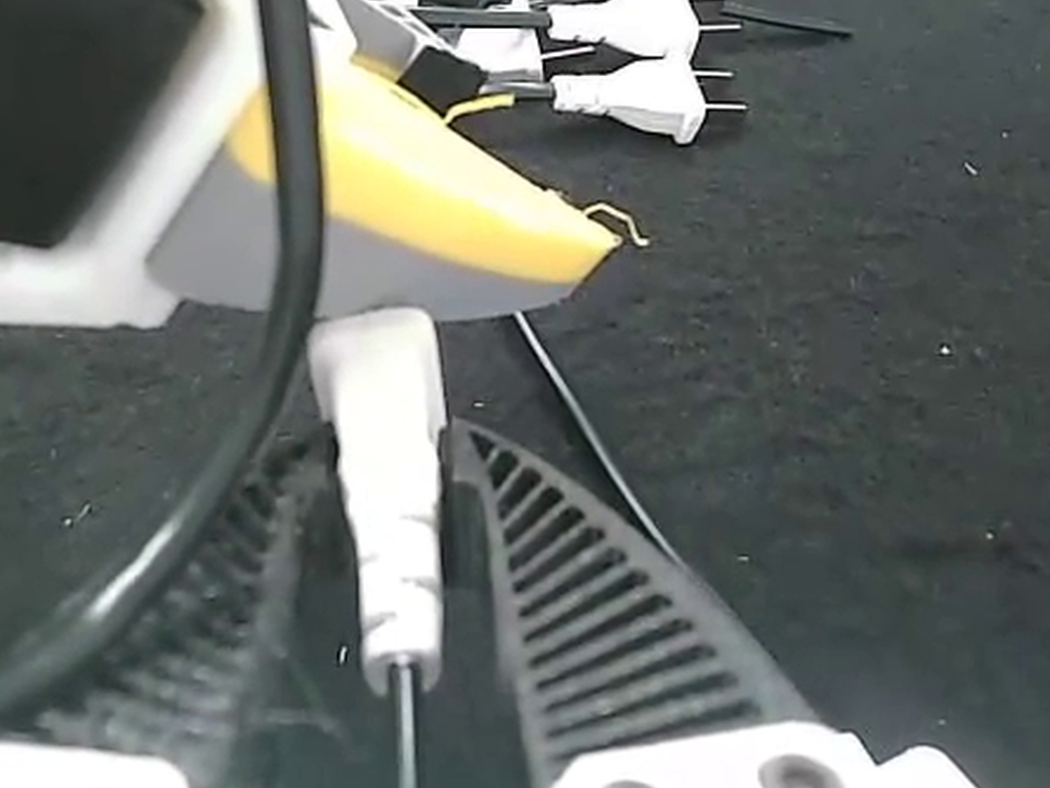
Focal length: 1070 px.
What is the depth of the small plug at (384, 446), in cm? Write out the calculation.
Actual size ≈ 3.9 cm
Endpoints: (368, 311), (412, 665)
Size in pixels = √((412 − 368)² + (665 − 311)²) = 357 px
Depth = focal length × actual size ÷ size in pixels = 1070 × 3.9 ÷ 357 = 11.7 cm
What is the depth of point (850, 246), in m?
0.257
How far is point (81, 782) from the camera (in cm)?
7.2
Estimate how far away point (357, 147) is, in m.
0.113
